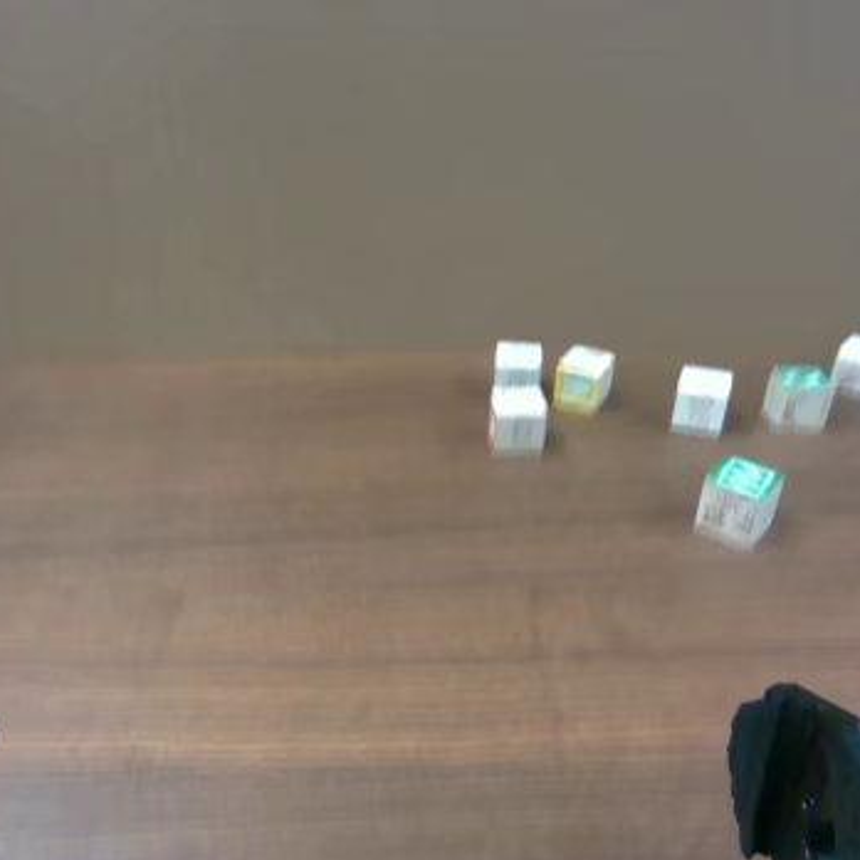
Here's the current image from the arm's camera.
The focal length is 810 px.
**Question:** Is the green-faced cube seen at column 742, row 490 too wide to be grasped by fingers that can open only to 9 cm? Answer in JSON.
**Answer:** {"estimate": false}

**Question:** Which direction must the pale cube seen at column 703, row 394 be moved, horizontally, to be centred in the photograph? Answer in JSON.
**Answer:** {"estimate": "left"}

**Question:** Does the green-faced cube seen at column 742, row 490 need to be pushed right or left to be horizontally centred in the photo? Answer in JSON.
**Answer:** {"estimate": "left"}

